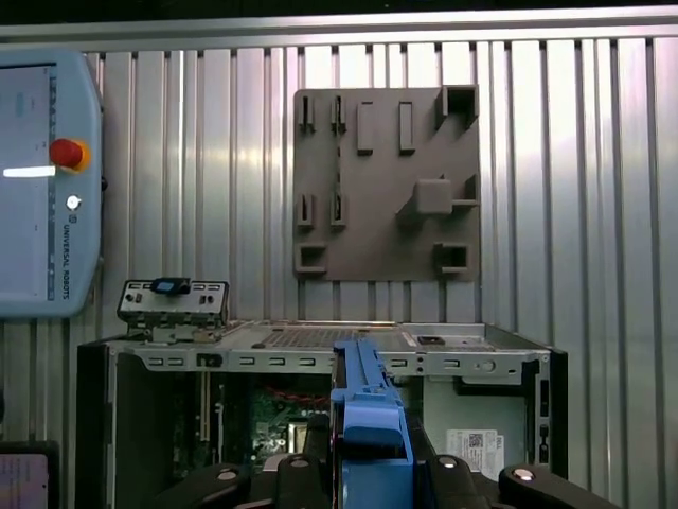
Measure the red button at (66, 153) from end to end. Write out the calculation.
True size ≈ 2.8 cm
Edge pixels: (66, 139), (66, 167)
Size in the image = 167 − 139 = 28 px
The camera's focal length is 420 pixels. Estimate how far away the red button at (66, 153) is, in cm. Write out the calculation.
Depth = focal length × true size / size in the image = 420 × 2.8 / 28 = 42.0 cm
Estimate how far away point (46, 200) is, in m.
0.451
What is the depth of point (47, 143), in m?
0.453
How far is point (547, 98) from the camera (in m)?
0.476
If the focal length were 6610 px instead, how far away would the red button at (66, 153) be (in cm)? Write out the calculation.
Depth = focal length × true size / size in the image = 6610 × 2.8 / 28 = 661.0 cm
